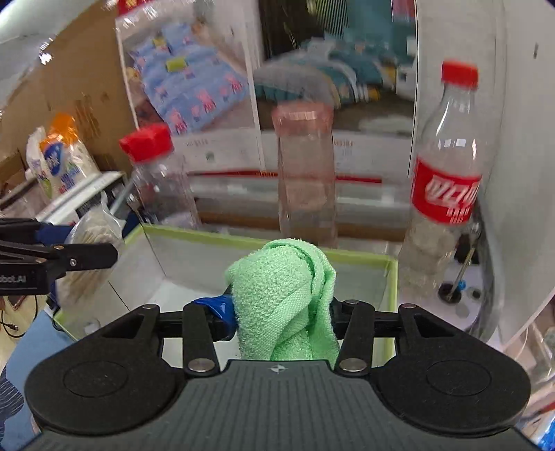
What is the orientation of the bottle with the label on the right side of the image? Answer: Upright
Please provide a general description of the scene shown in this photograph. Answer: A black gripper is positioned in front of a white box with a green rim, with a crumpled light green cloth-like item between its jaws. Several clear plastic bottles stand around the box, including one with a red label on the right. Another black device is partly visible at the left edge, and plastic-wrapped items appear in the background.
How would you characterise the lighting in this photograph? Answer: The scene is brightly and fairly evenly lit.
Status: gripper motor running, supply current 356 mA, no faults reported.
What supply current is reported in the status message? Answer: 356 mA
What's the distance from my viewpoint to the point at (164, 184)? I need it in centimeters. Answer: ~27.6 centimeters
